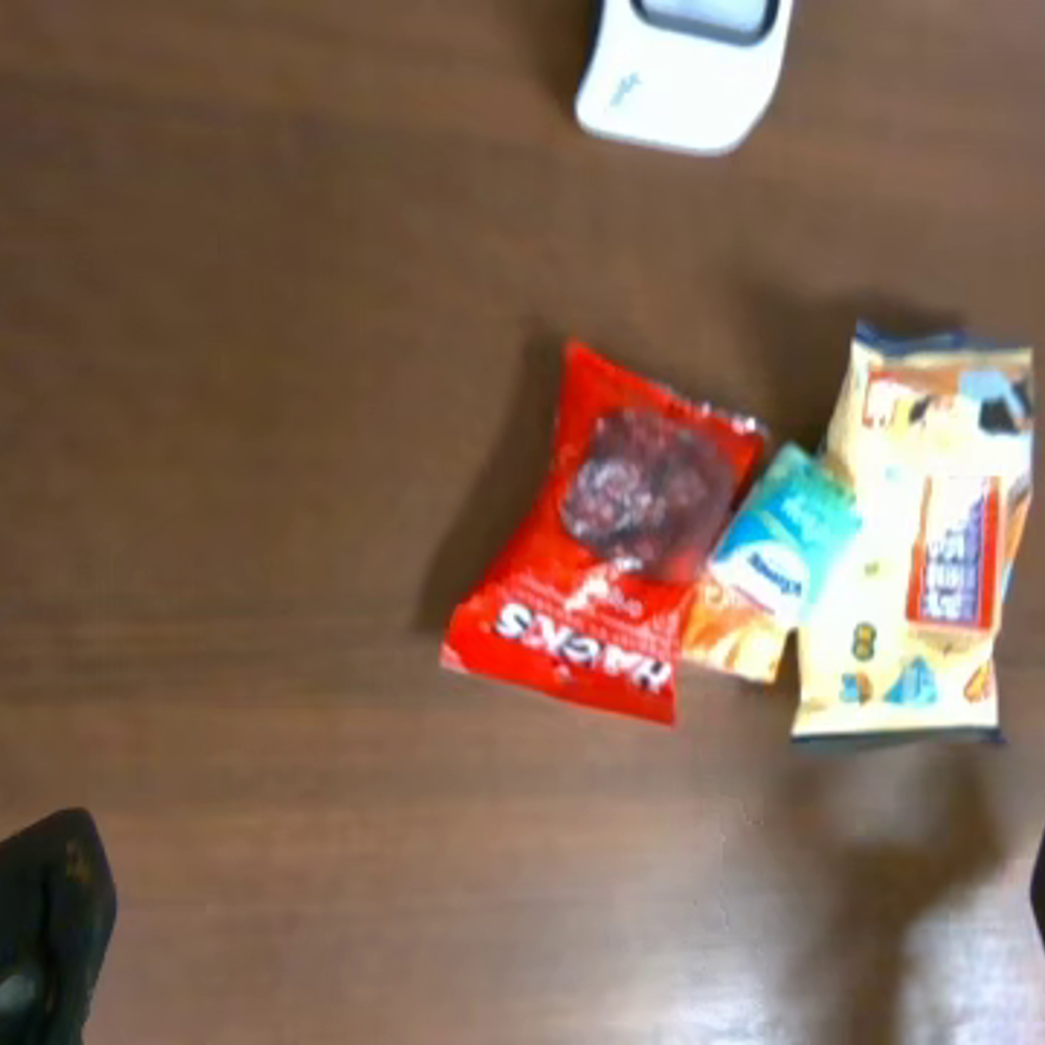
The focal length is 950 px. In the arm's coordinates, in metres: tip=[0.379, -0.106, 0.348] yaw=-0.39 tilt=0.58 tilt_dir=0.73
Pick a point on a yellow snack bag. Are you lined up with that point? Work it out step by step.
Yellow snack bag: at (930, 448)
Going straight down, the gripper lands at: (365, 640)
Offset right in the picture ≈ 0.274 m
Offset up in the picture ≈ 0.096 m
Picture right, in the arm's axes = (cos(yaw), sin(yaw)) = (cos(-0.39), sin(-0.39)) = (0.925, -0.380)
Picture up, in the arm's axes = (-sin(yaw), cos(yaw)) = (0.380, 0.925)
Move = offset right · picture right + offset up · picture up = 0.274 · (0.925, -0.380) + 0.096 · (0.380, 0.925) = (0.290, -0.015) m
Goal = tip + move = (0.379, -0.106) + (0.290, -0.015) = (0.669, -0.121) m
Length of the move = √(0.290² + (-0.015)²) = 0.290 m
Lined up (within 0.02 m)? 0.290 ≥ 0.02, so no
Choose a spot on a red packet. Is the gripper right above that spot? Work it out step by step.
Red packet: at (567, 622)
Going straight down, the gripper lands at: (365, 640)
Offset right in the picture ≈ 0.090 m
Offset up in the picture ≈ 0.009 m
Picture right, in the arm's axes = (cos(yaw), sin(yaw)) = (cos(-0.39), sin(-0.39)) = (0.925, -0.380)
Picture up, in the arm's axes = (-sin(yaw), cos(yaw)) = (0.380, 0.925)
Move = offset right · picture right + offset up · picture up = 0.090 · (0.925, -0.380) + 0.009 · (0.380, 0.925) = (0.087, -0.026) m
Goal = tip + move = (0.379, -0.106) + (0.087, -0.026) = (0.466, -0.132) m
Length of the move = √(0.087² + (-0.026)²) = 0.091 m
Lined up (within 0.02 m)? 0.091 ≥ 0.02, so no
